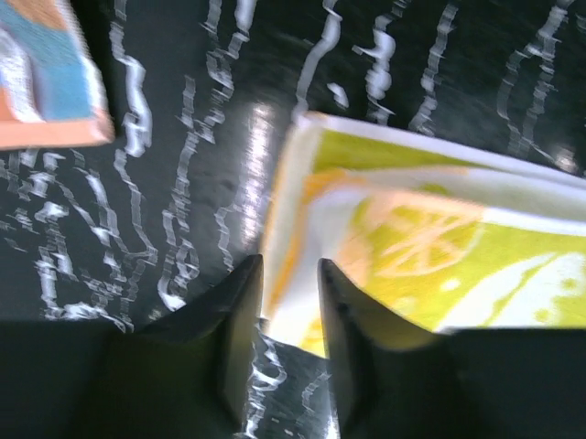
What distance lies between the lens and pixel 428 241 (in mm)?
178

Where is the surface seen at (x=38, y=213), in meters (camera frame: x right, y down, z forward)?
(-0.169, -0.006, 0.233)

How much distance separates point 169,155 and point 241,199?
0.048 m

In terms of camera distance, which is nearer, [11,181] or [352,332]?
[352,332]

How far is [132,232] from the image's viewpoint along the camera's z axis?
22.6 centimetres

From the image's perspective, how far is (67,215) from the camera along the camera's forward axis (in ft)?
0.754

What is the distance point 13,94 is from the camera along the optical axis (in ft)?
0.645

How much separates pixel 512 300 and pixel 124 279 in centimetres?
23.6

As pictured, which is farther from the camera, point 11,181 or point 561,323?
point 11,181

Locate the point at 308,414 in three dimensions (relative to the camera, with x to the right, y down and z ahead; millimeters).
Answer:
(10, 141, 260)

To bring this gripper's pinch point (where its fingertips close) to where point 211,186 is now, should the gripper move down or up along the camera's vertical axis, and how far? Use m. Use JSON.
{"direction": "up", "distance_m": 0.040}

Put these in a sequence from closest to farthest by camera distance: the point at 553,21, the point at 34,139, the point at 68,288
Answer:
the point at 553,21 → the point at 34,139 → the point at 68,288

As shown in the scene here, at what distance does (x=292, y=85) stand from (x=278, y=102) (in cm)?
1.1

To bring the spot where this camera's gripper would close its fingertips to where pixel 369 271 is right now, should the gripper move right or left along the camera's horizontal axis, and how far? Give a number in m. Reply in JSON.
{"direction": "right", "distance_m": 0.041}

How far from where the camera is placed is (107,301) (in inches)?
9.89

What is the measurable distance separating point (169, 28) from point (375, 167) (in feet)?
0.412

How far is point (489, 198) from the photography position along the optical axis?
6.65 inches

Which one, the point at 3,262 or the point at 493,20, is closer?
the point at 493,20

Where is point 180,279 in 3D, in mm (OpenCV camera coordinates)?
(-74, 37, 234)

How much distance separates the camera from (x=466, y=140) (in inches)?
6.89

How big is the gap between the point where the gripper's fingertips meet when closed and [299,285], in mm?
47

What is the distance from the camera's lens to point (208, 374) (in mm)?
75

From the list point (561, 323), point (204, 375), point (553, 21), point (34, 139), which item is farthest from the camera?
point (34, 139)

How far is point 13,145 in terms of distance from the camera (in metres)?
0.212

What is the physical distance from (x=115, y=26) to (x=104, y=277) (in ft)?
0.515

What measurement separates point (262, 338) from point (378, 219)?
12.1cm

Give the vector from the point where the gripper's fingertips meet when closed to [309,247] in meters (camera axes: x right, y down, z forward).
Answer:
(0.010, -0.006, 0.039)
